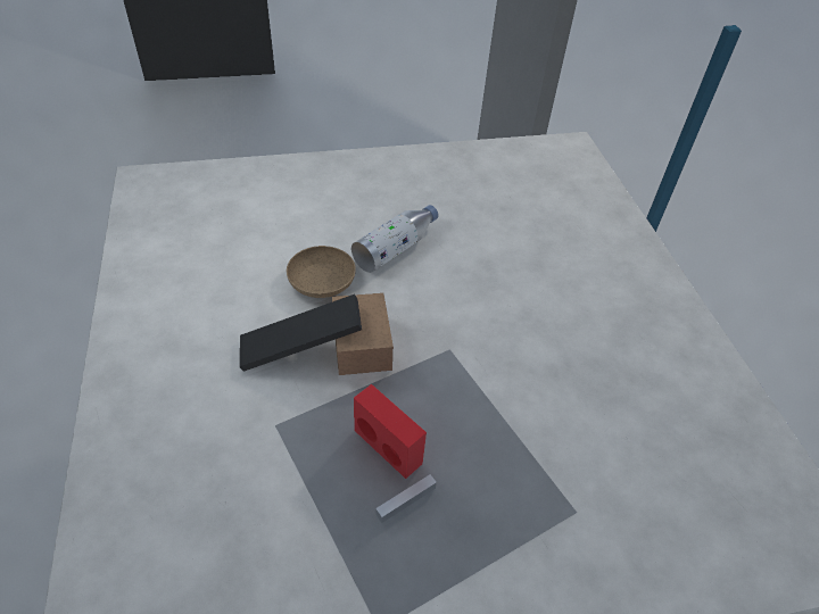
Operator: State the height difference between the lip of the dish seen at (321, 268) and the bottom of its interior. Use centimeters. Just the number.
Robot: 2.4
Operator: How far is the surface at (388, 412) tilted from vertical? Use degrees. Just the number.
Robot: 90
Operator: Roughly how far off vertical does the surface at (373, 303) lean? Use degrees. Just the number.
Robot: 90
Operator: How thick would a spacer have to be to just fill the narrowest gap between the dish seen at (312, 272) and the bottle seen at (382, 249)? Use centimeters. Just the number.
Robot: 1.0
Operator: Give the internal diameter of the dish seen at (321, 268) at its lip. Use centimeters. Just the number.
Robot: 11.1
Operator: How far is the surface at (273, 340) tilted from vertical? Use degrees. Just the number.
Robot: 68
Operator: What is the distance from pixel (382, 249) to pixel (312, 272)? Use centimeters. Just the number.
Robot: 12.9
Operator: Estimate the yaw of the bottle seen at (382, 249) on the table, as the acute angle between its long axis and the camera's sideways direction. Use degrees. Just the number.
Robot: 46
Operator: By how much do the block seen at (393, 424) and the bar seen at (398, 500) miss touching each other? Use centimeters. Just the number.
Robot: 1.9
